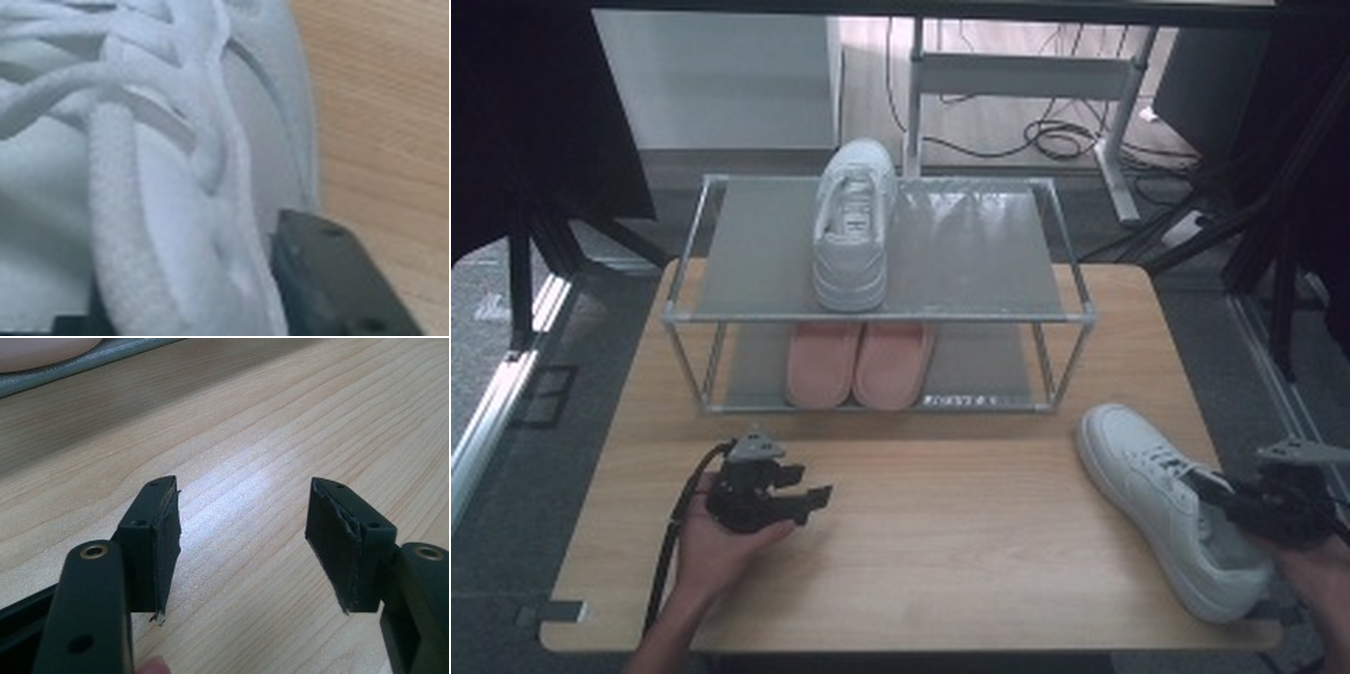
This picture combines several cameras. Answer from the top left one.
I'm trying to figure out if the spot at (176, 217) or the spot at (70, 28) is closer to the camera. Which?
The spot at (176, 217).
I'm trying to figure out if the spot at (285, 276) or the spot at (420, 183) is closer to the camera. Which?
The spot at (285, 276).
Estimate depth: the spot at (35, 235). Roughly is fine. Spell it out.
One hundred five millimetres.
How far back from the lens is the spot at (166, 59)? Roughly is fine. Spell it out.
One hundred one millimetres.
Camera-to-spot at (32, 292) range? Roughly is fine. Spell it out.
One hundred two millimetres.
Distance from the spot at (70, 28) to the spot at (176, 217)? Roughly is fine. Spell it out.
Thirty-seven millimetres.
